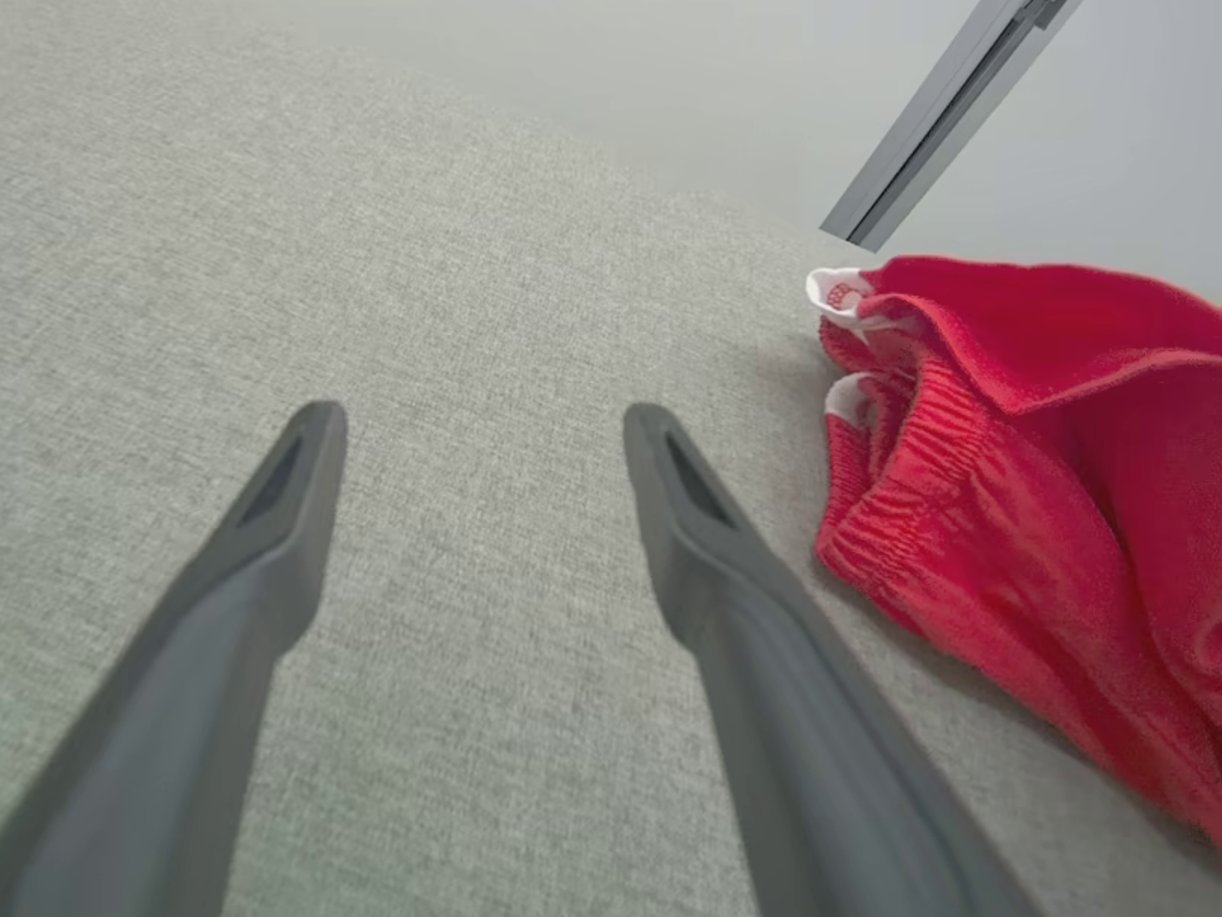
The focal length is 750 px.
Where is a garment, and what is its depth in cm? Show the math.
Location: (1151, 498)
Opposite edges: (1142, 279), (1142, 794)
Apparent size = 794 - 279 = 515 px
Real size ≈ 12.6 cm
Distance from the camera = focal length · real size / apparent size = 750 · 12.6 / 515 = 18.3 cm
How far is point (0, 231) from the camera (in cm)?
20.3
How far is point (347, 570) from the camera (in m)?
0.163
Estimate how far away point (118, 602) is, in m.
0.146
